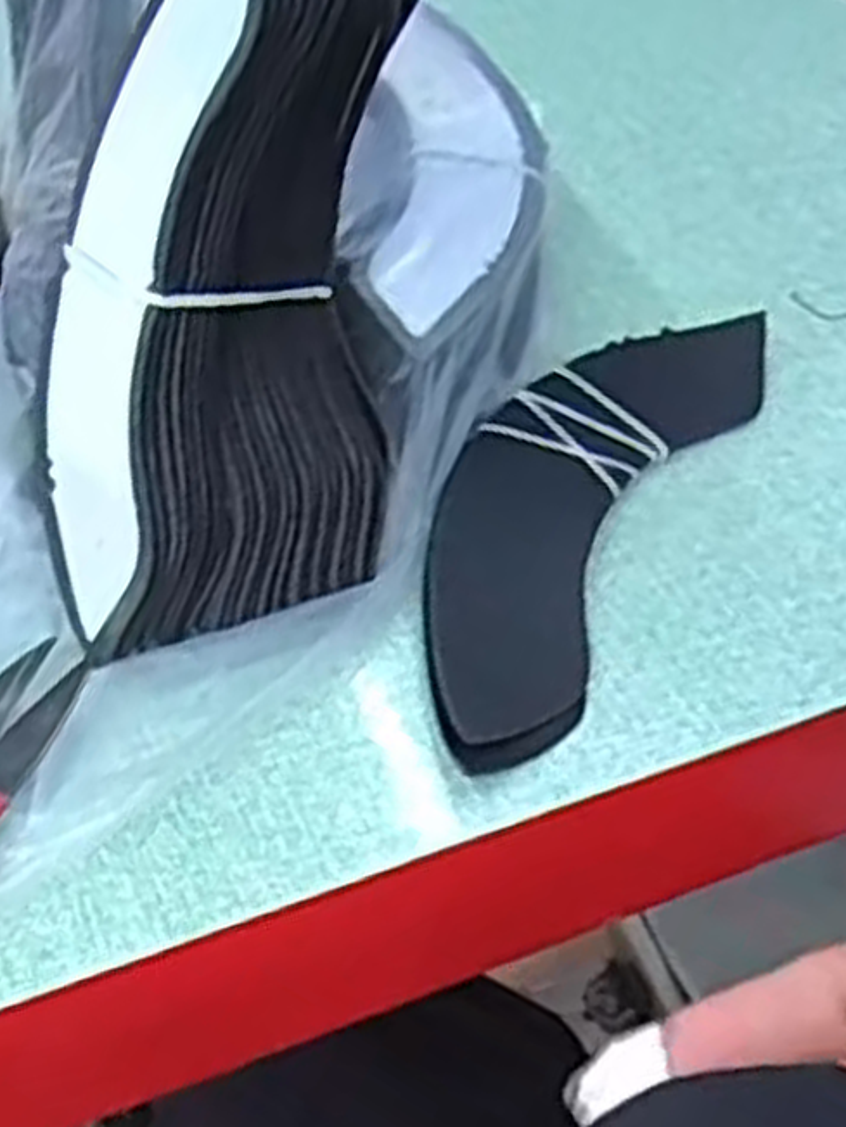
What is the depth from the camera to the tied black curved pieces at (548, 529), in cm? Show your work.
Opposite edges: (737, 316), (471, 775)
True span across the view ≈ 14.0 cm
Span in the image = sqrt((737 - 471)^2 + (775 - 316)^2) = 531 px
Focal length ≈ 1380 px
Distance from the camera = focal length * true span / span in the image = 1380 * 14.0 / 531 = 36.4 cm
